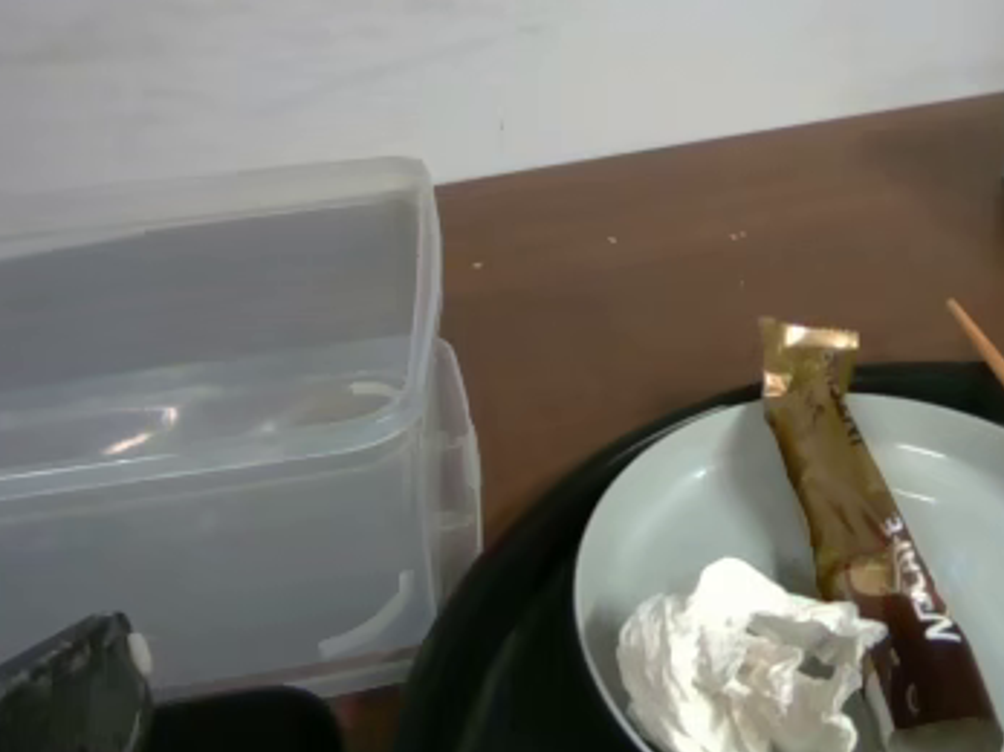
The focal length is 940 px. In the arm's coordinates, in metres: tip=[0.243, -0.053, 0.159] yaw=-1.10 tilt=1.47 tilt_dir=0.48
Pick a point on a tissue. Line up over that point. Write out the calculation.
Tissue: pixel (739, 669)
Going straight down, the gripper lands: below the image
Gap right in the image ≈ 0.029 m
Gap up in the image ≈ 0.103 m
Image right, in the arm's axes = (cos(yaw), sin(yaw)) = (cos(-1.10), sin(-1.10)) = (0.454, -0.891)
Image up, in the arm's axes = (-sin(yaw), cos(yaw)) = (0.891, 0.454)
Move = gap right × image right + gap up × image up = 0.029 × (0.454, -0.891) + 0.103 × (0.891, 0.454) = (0.105, 0.021) m
Target = tip + move = (0.243, -0.053) + (0.105, 0.021) = (0.348, -0.032) m
Distance to move = √(0.105² + 0.021²) = 0.107 m
Already lined up (within 0.02 m)? 0.107 ≥ 0.02, so no
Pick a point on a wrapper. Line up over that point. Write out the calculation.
Wrapper: pixel (869, 542)
Going straight down, the gripper lands: below the image
Gap right in the image ≈ 0.077 m
Gap up in the image ≈ 0.155 m
Image right, in the arm's axes = (cos(yaw), sin(yaw)) = (cos(-1.10), sin(-1.10)) = (0.454, -0.891)
Image up, in the arm's axes = (-sin(yaw), cos(yaw)) = (0.891, 0.454)
Move = gap right × image right + gap up × image up = 0.077 × (0.454, -0.891) + 0.155 × (0.891, 0.454) = (0.173, 0.002) m
Target = tip + move = (0.243, -0.053) + (0.173, 0.002) = (0.416, -0.051) m
Distance to move = √(0.173² + 0.002²) = 0.173 m
Already lined up (within 0.02 m)? 0.173 ≥ 0.02, so no
